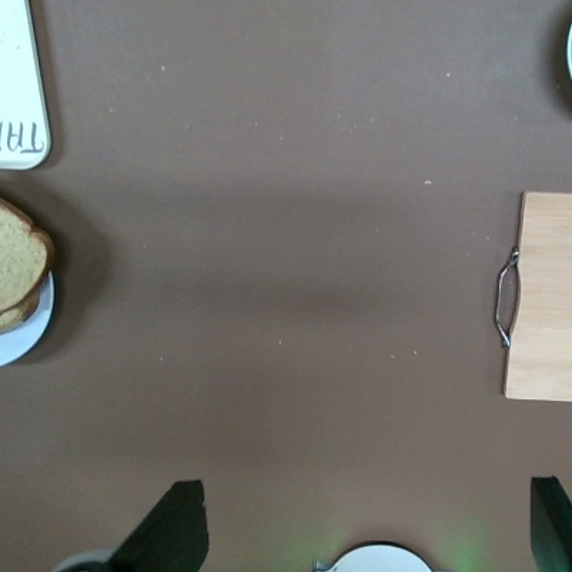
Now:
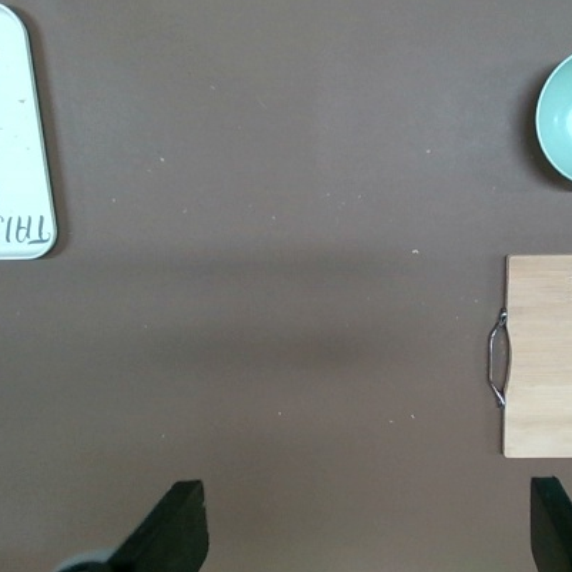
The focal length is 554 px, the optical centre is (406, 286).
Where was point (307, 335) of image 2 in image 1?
[311, 264]
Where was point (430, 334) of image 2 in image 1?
[438, 269]
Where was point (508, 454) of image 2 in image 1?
[509, 395]
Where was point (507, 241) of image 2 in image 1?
[525, 177]
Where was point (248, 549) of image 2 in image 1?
[245, 474]
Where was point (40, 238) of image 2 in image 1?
[33, 148]
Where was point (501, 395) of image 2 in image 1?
[506, 336]
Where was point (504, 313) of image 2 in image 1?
[516, 251]
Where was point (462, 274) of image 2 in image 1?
[476, 209]
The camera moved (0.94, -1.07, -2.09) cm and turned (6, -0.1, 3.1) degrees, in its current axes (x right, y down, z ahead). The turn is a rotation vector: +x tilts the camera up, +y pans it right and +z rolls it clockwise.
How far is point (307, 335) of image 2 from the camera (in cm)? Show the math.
Match in image 1: (311, 264)
Lens distortion: small
Corrected for the turn = (311, 264) rotated by (-6, 0.1, -3.1) degrees = (312, 327)
Parallax in y = 327 - 335 = -8 px, too small to triangulate
Depth by eye ≈ 62.9 cm
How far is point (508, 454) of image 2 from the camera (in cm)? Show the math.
Match in image 1: (509, 395)
Lens distortion: small
Corrected for the turn = (509, 395) rotated by (-6, 0.1, -3.1) degrees = (520, 451)
Parallax in x = 520 - 508 = 12 px
Pixels from centre = 520 - 406 = 114 px
Depth = (focal length * move right - pixels from centre * move ahead) / parallax = (554 * 0.94 - 114 * (-2.09)) / 12 = (520.76 - (-238.26)) / 12 = 759.02 / 12 = 63.3 cm
